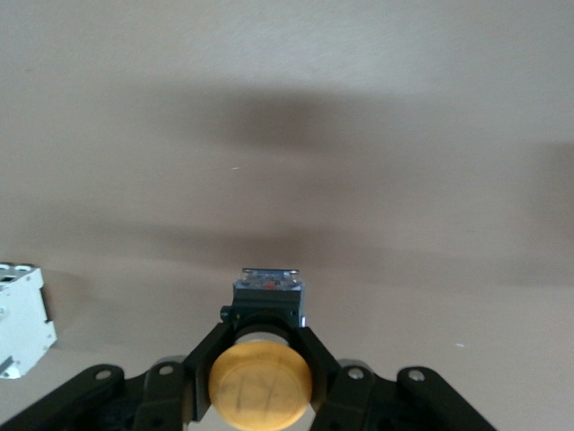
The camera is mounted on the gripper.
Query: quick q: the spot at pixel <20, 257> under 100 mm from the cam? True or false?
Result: false
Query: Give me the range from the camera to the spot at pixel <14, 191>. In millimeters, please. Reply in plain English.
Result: The camera depth at the spot at pixel <14, 191> is 250 mm.
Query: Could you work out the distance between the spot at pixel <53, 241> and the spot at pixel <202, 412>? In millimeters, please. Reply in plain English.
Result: Straight-line distance, the spot at pixel <53, 241> to the spot at pixel <202, 412>: 214 mm.
